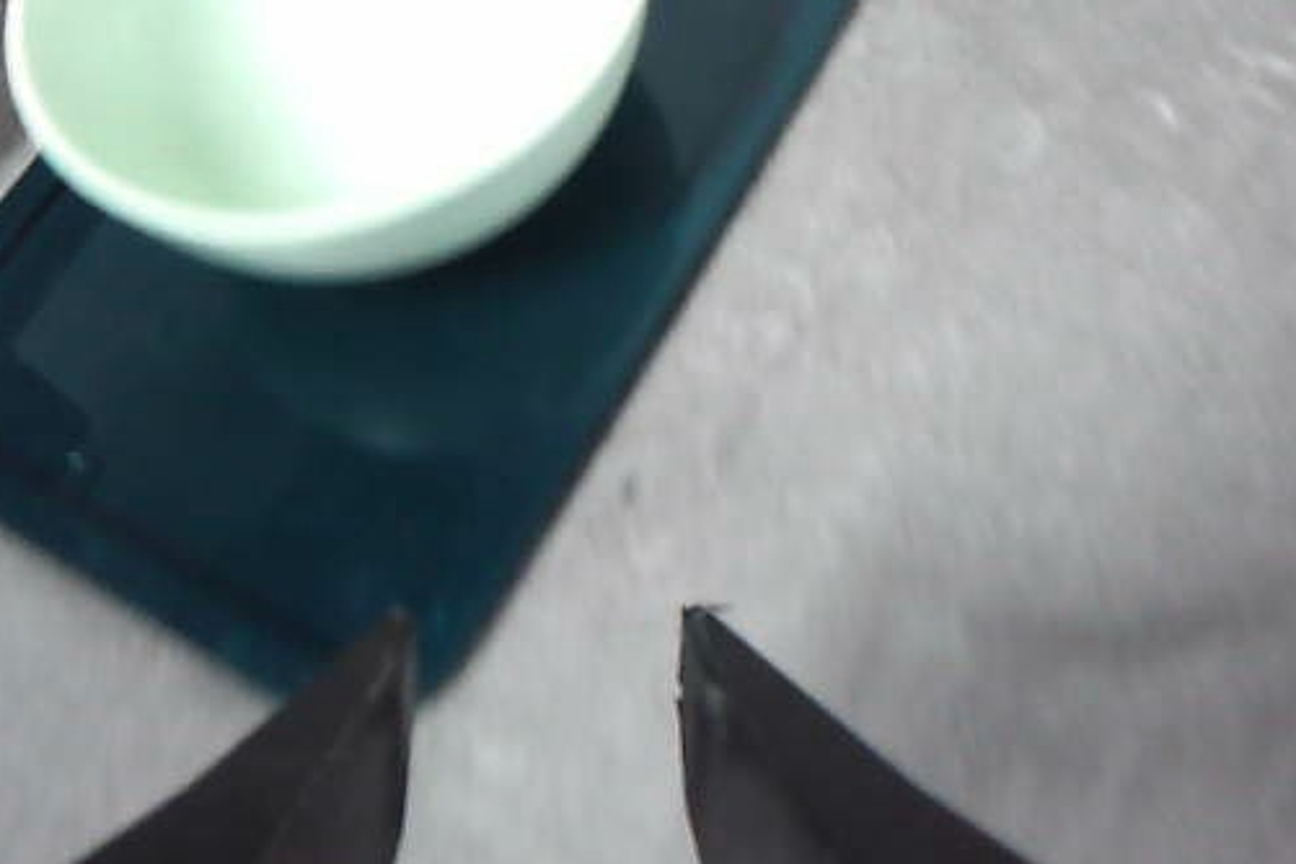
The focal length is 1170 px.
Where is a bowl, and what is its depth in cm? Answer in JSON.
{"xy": [327, 3], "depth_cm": 28.6}
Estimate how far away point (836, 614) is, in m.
0.226
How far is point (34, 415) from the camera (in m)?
0.270
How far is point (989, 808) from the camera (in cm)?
20.8
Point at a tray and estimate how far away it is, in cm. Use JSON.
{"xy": [280, 464], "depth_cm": 25.4}
